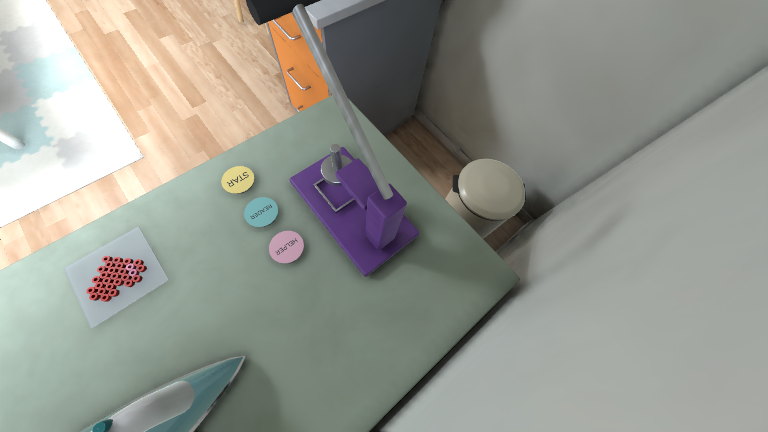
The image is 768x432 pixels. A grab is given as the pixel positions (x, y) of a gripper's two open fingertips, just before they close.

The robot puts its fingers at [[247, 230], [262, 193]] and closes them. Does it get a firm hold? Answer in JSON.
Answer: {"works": true}

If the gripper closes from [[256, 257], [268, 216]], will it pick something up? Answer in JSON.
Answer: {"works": false, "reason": "finger_hits_object"}

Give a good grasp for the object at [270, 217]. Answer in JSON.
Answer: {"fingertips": [[242, 226], [281, 200]]}

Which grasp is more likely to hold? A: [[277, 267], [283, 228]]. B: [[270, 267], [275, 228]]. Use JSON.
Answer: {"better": "A", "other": "slips"}

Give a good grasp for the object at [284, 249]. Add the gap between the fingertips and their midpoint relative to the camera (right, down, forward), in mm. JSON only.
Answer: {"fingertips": [[267, 262], [306, 233]], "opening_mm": 83, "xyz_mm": [-173, 56, 516]}

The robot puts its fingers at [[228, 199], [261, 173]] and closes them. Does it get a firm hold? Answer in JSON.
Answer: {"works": true}

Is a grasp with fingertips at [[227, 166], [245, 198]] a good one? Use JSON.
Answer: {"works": true}

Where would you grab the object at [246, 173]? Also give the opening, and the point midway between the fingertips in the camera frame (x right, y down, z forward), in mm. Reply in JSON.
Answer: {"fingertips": [[219, 192], [257, 169]], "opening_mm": 82, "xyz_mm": [-281, -68, 558]}

